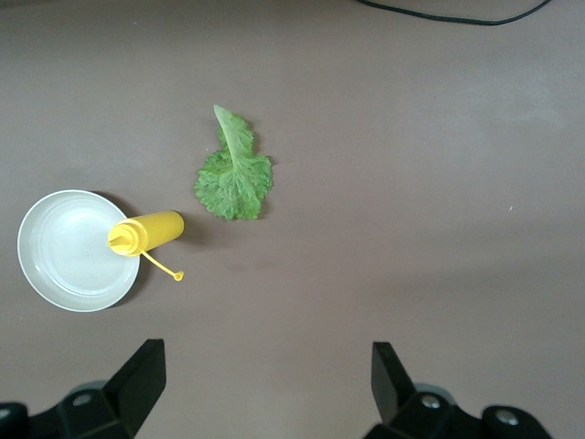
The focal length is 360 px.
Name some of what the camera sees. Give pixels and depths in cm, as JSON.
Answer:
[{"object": "yellow squeeze bottle", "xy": [146, 230], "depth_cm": 43.8}, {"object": "beige plate", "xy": [73, 251], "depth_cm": 57.5}, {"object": "green lettuce leaf", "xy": [235, 173], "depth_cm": 53.8}]

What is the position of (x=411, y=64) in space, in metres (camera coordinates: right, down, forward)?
(0.174, -0.232, 0.522)

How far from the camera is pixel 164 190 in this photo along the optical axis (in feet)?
1.848

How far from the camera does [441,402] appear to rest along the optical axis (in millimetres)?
102

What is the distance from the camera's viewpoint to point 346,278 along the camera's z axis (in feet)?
1.865

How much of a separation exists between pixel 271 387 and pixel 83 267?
1.216 feet

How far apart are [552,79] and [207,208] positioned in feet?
1.811

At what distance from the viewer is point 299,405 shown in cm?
60.2

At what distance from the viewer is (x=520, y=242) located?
1.802 ft

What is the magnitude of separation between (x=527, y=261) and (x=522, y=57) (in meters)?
0.308

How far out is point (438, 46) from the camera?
1.695 feet

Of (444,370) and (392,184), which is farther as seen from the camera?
(444,370)

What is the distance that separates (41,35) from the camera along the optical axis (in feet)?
1.768

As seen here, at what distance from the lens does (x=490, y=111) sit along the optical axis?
0.526 metres

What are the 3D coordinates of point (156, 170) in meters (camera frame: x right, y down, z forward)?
(-0.219, -0.080, 0.559)

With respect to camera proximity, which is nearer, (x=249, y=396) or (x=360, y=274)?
(x=360, y=274)

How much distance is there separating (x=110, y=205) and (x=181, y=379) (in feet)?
1.037
